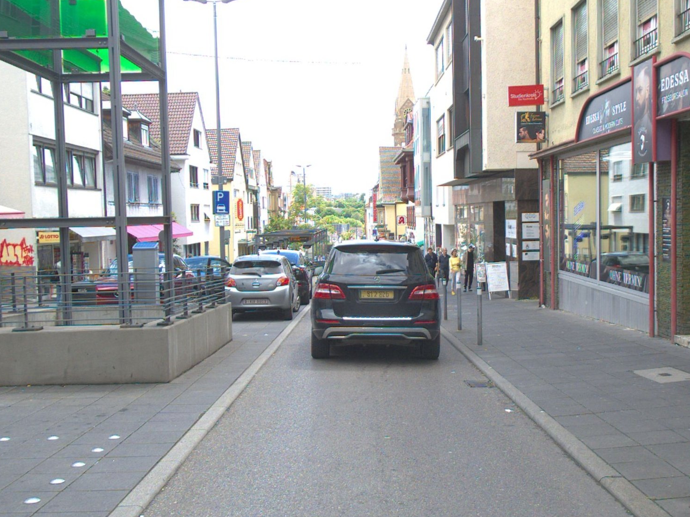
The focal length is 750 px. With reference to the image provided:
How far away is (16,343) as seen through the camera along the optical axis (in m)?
8.93

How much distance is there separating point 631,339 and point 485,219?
15.9m

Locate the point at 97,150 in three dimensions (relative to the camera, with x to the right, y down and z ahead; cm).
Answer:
(-1178, -494, 3625)

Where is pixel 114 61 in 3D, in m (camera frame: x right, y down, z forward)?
(-2.95, -2.42, 9.76)

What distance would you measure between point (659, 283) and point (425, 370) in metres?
4.32

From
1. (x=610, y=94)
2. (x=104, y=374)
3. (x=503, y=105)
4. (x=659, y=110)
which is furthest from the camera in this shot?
(x=503, y=105)

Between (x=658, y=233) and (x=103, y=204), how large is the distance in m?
30.4

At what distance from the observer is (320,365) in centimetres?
1048

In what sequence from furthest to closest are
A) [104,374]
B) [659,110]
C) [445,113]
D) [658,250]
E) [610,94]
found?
[445,113] → [610,94] → [658,250] → [659,110] → [104,374]

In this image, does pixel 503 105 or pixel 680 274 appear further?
pixel 503 105

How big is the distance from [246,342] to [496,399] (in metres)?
6.09

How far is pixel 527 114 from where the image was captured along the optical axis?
17.8 meters

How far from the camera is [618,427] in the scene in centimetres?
646

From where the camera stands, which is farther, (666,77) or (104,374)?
(666,77)

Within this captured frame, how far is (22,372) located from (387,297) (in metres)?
4.68

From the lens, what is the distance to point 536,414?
23.7ft

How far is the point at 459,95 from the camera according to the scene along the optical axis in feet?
84.8

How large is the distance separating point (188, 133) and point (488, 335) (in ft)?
144

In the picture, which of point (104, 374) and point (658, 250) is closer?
point (104, 374)

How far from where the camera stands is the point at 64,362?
8912mm

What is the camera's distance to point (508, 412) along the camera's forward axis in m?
7.36

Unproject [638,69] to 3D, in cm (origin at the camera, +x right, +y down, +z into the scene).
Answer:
(453, -279, 1144)

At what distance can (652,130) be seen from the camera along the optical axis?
10933mm
